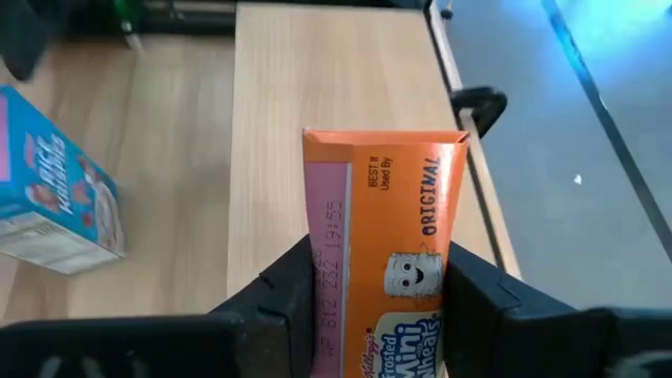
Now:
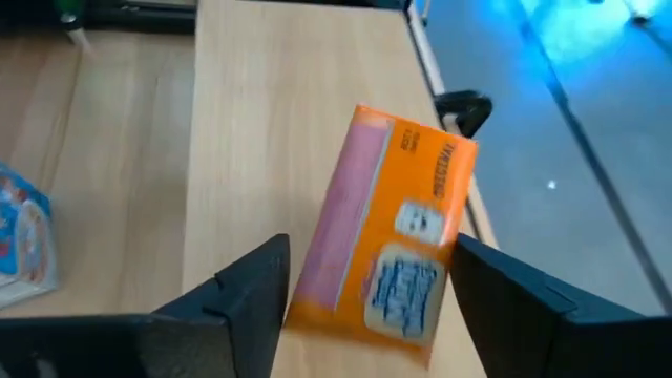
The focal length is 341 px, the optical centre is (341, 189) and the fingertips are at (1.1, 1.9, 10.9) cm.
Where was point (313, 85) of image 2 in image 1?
[338, 86]
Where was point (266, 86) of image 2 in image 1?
[295, 87]
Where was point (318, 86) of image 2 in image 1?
[342, 87]
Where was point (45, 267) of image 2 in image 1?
[116, 238]
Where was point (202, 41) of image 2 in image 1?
[240, 47]
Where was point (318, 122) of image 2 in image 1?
[342, 120]
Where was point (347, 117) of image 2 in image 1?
[367, 115]
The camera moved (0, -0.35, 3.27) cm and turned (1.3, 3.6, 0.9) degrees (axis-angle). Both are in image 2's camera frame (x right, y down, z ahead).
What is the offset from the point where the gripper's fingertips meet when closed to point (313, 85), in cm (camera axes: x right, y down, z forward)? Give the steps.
Same point in image 1: (338, 86)
Lens distortion: small
With the camera's turn undone = (338, 86) rotated by (-1.3, -3.6, -0.9) degrees = (315, 94)
Parallax in y = 94 - 85 = 9 px, too small to triangulate
Depth ≈ 28.1 cm
Right of the camera = (x - centre x) · depth / focal length = (313 - 341) · 28.1 / 341 = -2.3 cm
Down from the camera = (y - centre y) · depth / focal length = (85 - 189) · 28.1 / 341 = -8.6 cm
From the fingertips = (right, down, depth) - fingertips = (-2.3, -8.6, 28.1) - (1.1, 1.9, 10.9) = (-3.4, -10.5, 17.2) cm
Between the fingers? no
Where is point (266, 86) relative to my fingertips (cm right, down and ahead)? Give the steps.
Same point in image 1: (295, 87)
Lens distortion: small
With the camera's turn undone = (295, 87) rotated by (-1.3, -3.6, -0.9) degrees = (272, 95)
Parallax in y = 95 - 86 = 9 px, too small to triangulate
Depth ≈ 27.2 cm
Right of the camera = (x - centre x) · depth / focal length = (266 - 341) · 27.2 / 341 = -6.0 cm
Down from the camera = (y - centre y) · depth / focal length = (86 - 189) · 27.2 / 341 = -8.2 cm
From the fingertips = (right, down, depth) - fingertips = (-6.0, -8.2, 27.2) - (1.1, 1.9, 10.9) = (-7.1, -10.1, 16.3) cm
Between the fingers? no
